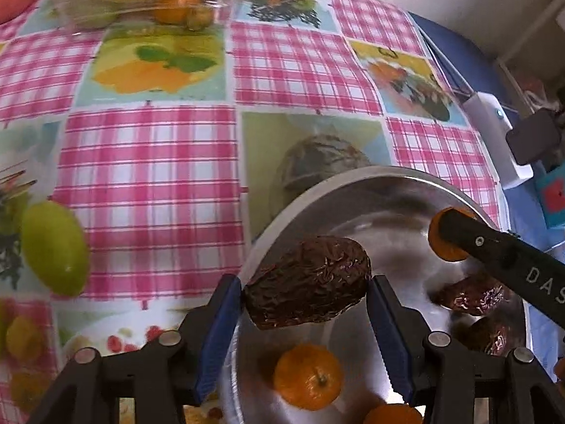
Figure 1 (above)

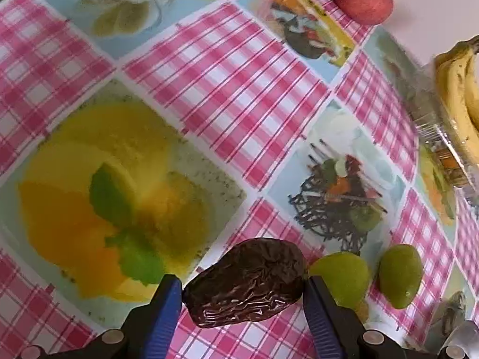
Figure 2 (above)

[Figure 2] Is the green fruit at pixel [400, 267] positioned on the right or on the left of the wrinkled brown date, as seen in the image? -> right
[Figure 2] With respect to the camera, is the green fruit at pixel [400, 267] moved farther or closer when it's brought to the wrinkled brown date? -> closer
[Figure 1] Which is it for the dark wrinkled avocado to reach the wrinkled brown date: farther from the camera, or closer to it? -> farther
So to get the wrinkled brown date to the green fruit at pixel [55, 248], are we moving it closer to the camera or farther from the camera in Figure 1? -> closer
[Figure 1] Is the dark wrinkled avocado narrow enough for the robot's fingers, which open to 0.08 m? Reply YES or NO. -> YES
